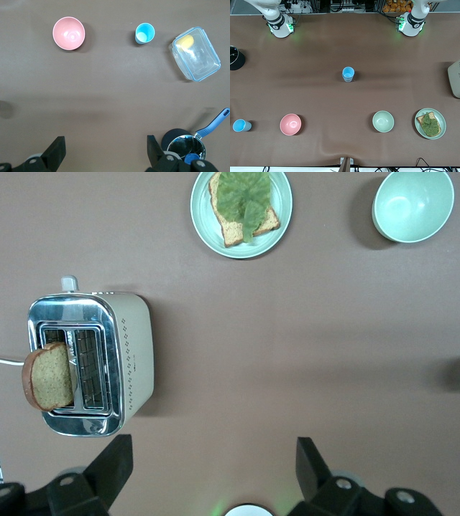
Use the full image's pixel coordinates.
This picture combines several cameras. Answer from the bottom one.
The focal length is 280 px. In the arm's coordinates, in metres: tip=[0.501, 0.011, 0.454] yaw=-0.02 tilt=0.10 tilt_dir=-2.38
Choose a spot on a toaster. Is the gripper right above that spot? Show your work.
Toaster: pixel (94, 362)
Spot straight below the gripper: (241, 342)
Gap right in the image: about -0.244 m
Gap up in the image: about -0.007 m
Image right, in the arm's axes = (cos(yaw), sin(yaw)) = (cos(-0.02), sin(-0.02)) = (1.000, -0.020)
Image up, in the arm's axes = (-sin(yaw), cos(yaw)) = (0.020, 1.000)
Move = gap right * image right + gap up * image up = -0.244 * (1.000, -0.020) + (-0.007) * (0.020, 1.000) = (-0.244, -0.002) m
Target = tip + move = (0.501, 0.011) + (-0.244, -0.002) = (0.257, 0.009) m
Distance to move = sqrt((-0.244)^2 + (-0.002)^2) = 0.244 m
Lined up (within 0.02 m)? 0.244 >= 0.02, so no
